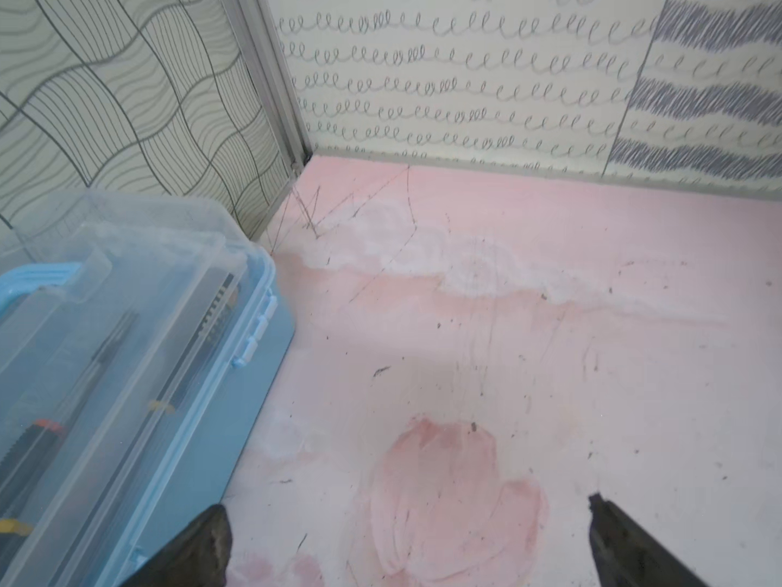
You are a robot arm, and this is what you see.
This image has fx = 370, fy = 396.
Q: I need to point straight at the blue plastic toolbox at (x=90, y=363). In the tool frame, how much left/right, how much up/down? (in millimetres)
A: 179 left, 26 down
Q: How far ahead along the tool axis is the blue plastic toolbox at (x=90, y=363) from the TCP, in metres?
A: 0.109
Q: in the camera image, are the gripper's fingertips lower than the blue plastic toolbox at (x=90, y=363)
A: yes
